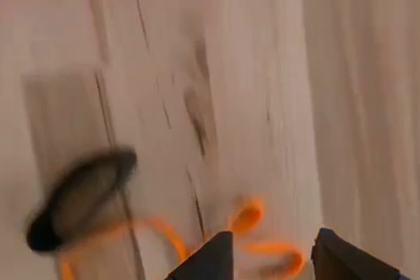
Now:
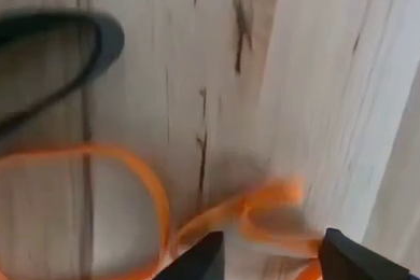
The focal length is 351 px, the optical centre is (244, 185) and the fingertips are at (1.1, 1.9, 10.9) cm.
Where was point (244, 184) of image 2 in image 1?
[228, 216]
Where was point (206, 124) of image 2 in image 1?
[194, 189]
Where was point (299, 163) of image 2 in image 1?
[258, 193]
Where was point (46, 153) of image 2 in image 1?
[109, 231]
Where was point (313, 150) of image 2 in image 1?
[265, 182]
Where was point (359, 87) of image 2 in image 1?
[279, 139]
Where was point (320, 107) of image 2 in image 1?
[259, 157]
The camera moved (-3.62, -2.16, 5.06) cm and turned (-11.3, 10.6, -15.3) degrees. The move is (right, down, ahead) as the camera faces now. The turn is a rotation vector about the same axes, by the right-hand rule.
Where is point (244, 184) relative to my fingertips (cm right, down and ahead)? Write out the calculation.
In image 1: (228, 216)
Lens distortion: small
Corrected for the turn = (228, 216) rotated by (11.3, -10.6, 15.3) degrees = (163, 133)
Disparity in x = 163 - 244 = -81 px
Pixels from centre = 163 - 244 = -81 px
Depth = (focal length × move right - pixels from centre × move ahead) / disparity = (351 × (-3.62) - (-81) × 5.06) / (-81) = (-1270.62 - (-409.86)) / (-81) = -860.76 / (-81) = 10.6 cm
Right of the camera = (x - centre x) × depth / focal length = (244 - 244) × 10.6 / 351 = 0.0 cm
Down from the camera = (y - centre y) × depth / focal length = (184 - 185) × 10.6 / 351 = 0.0 cm
From the fingertips = (right, down, depth) - fingertips = (0.0, 0.0, 10.6) - (1.1, 1.9, 10.9) = (-1.1, -1.9, -0.3) cm
Would closing now pinch that exact spot? no
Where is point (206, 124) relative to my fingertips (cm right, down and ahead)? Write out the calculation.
In image 1: (194, 189)
Lens distortion: small
Corrected for the turn = (194, 189) rotated by (11.3, -10.6, 15.3) degrees = (134, 95)
Disparity in x = 134 - 206 = -72 px
Pixels from centre = 134 - 244 = -110 px
Depth = (focal length × move right - pixels from centre × move ahead) / disparity = (351 × (-3.62) - (-110) × 5.06) / (-72) = (-1270.62 - (-556.6)) / (-72) = -714.02 / (-72) = 9.9 cm
Right of the camera = (x - centre x) × depth / focal length = (206 - 244) × 9.9 / 351 = -1.1 cm
Down from the camera = (y - centre y) × depth / focal length = (124 - 185) × 9.9 / 351 = -1.7 cm
From the fingertips = (right, down, depth) - fingertips = (-1.1, -1.7, 9.9) - (1.1, 1.9, 10.9) = (-2.2, -3.6, -1.0) cm
Would closing now pinch that exact spot? no
